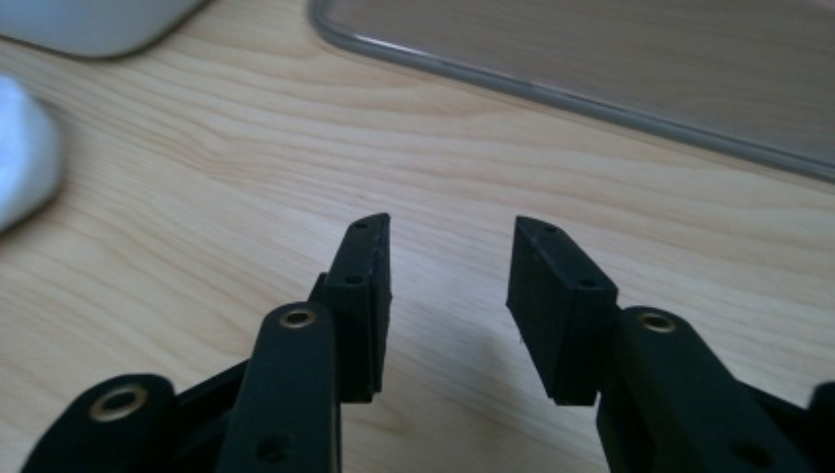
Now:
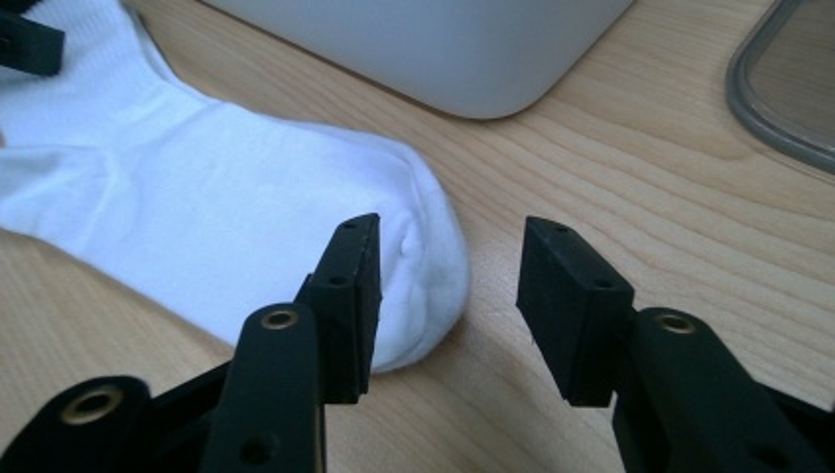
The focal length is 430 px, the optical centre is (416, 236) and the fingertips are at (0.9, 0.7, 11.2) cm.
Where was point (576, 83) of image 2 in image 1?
[202, 21]
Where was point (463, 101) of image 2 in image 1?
[90, 40]
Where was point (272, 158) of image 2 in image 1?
out of view
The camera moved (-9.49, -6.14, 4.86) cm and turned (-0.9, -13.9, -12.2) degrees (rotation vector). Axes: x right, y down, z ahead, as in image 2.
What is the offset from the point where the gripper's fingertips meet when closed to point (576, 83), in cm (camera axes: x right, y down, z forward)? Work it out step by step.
Match in image 1: (202, 21)
Lens distortion: small
Without the rotation = (202, 21) rotated by (0.9, 13.9, 12.2) degrees = (364, 1)
Disparity in x = 364 − 576 = -212 px
Pixels from centre = 364 − 416 = -52 px
Depth = (focal length × move right − pixels from centre × move ahead) / disparity = (430 × (-9.49) − (-52) × 4.86) / (-212) = (-4080.7 − (-252.72)) / (-212) = -3827.98 / (-212) = 18.1 cm
Right of the camera = (x − centre x) × depth / focal length = (576 − 416) × 18.1 / 430 = 6.7 cm
Down from the camera = (y − centre y) × depth / focal length = (83 − 236) × 18.1 / 430 = -6.4 cm
Offset = (right, down, depth) − fingertips = (6.7, -6.4, 18.1) − (0.9, 0.7, 11.2) = (5.8, -7.1, 6.9) cm
Is that point where the fingertips would close? no
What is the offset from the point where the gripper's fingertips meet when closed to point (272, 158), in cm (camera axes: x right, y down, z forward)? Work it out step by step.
Match in image 1: out of view, so can't triangulate
Depth by eye ≈ 16.4 cm
Right of the camera = (x − centre x) × depth / focal length = (272 − 416) × 16.4 / 430 = -5.5 cm
Down from the camera = (y − centre y) × depth / focal length = (158 − 236) × 16.4 / 430 = -3.0 cm
Offset = (right, down, depth) − fingertips = (-5.5, -3.0, 16.4) − (0.9, 0.7, 11.2) = (-6.4, -3.7, 5.2) cm
Is that point where the fingertips would close? no
